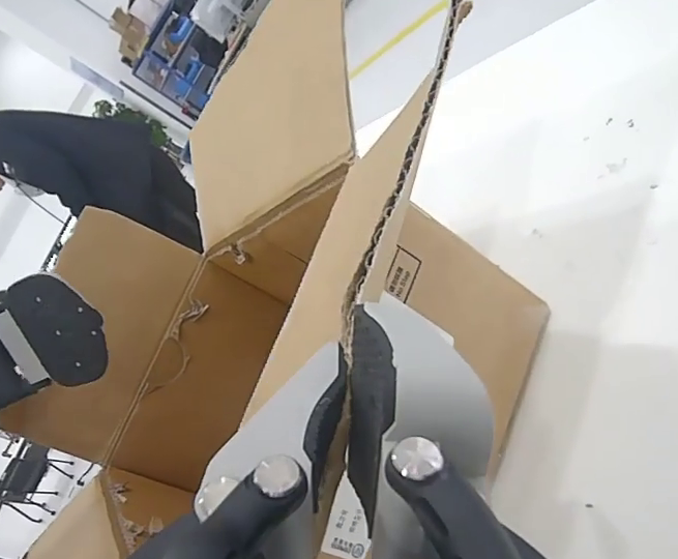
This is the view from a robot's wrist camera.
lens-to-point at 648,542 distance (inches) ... 7.6
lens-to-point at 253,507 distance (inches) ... 2.9
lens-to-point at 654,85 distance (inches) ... 12.9
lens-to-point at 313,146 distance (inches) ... 11.3
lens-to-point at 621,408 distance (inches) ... 9.3
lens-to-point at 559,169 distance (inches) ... 14.5
